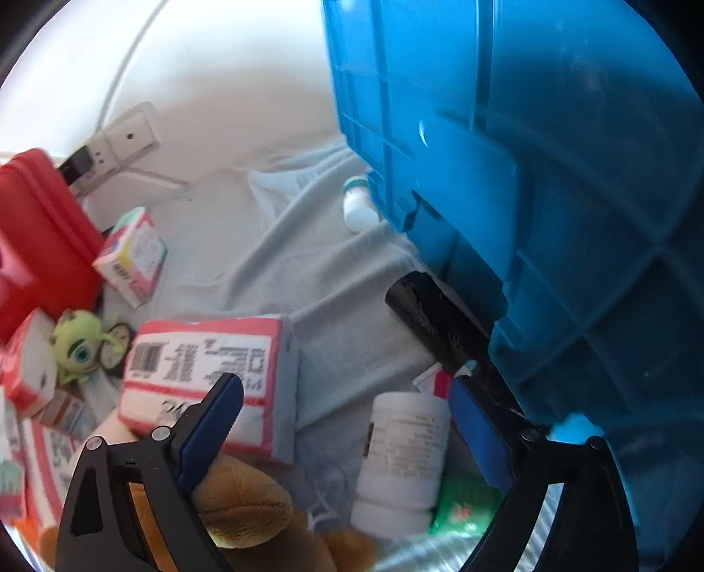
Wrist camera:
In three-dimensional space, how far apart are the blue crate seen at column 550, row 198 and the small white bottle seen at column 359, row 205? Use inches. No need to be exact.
8 in

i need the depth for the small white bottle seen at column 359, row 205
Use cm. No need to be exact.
24 cm

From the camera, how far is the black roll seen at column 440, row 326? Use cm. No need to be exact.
16 cm

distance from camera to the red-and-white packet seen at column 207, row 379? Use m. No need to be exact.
0.12 m

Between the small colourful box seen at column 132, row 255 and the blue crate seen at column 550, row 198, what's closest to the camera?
the blue crate

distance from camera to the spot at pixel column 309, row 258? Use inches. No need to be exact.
9 in

